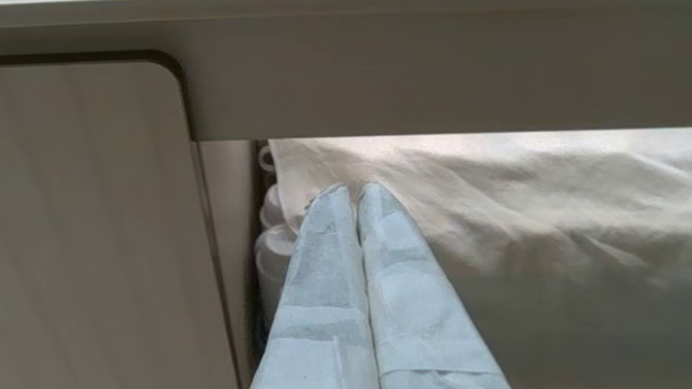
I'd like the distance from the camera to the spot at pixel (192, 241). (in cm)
About 48.2 centimeters.
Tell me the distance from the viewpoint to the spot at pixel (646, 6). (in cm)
About 39.0 centimeters.
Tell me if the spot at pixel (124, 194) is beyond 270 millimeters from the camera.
Yes.
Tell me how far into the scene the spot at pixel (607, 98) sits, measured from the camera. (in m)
About 0.434 meters.
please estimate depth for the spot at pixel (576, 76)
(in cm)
About 42.1 centimeters.
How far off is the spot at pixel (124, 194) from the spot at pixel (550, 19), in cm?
About 30.5 centimeters.
